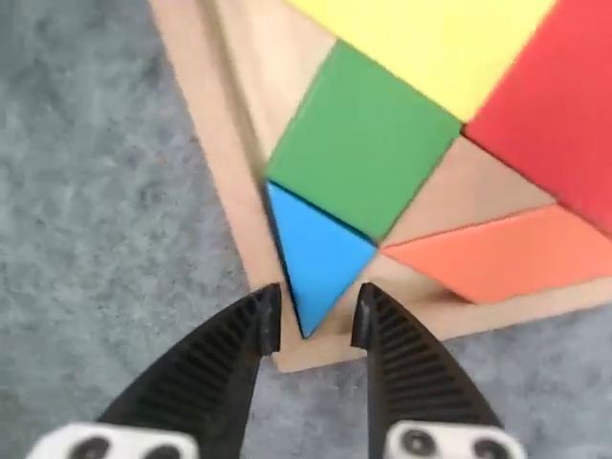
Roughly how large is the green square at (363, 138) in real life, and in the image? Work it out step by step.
True size ≈ 3.6 cm
Opposite edges: (318, 207), (402, 81)
Apparent size = sqrt((402 - 318)^2 + (207 - 81)^2) = 151 px
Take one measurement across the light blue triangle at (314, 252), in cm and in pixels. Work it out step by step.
True size ≈ 2.3 cm
Opposite edges: (285, 259), (367, 240)
Apparent size = sqrt((367 - 285)^2 + (259 - 240)^2) = 84 px
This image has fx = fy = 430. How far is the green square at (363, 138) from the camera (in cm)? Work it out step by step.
Distance = focal length * true size / apparent size = 430 * 3.6 / 151 = 10.3 cm
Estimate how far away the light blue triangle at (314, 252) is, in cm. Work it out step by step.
Distance = focal length * true size / apparent size = 430 * 2.3 / 84 = 11.8 cm
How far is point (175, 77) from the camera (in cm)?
10.3
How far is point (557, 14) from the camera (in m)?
0.095
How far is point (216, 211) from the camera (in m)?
0.116
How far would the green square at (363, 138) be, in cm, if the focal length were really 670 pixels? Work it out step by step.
Distance = focal length * true size / apparent size = 670 * 3.6 / 151 = 16.0 cm
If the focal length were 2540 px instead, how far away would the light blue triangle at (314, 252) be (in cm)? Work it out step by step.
Distance = focal length * true size / apparent size = 2540 * 2.3 / 84 = 69.5 cm
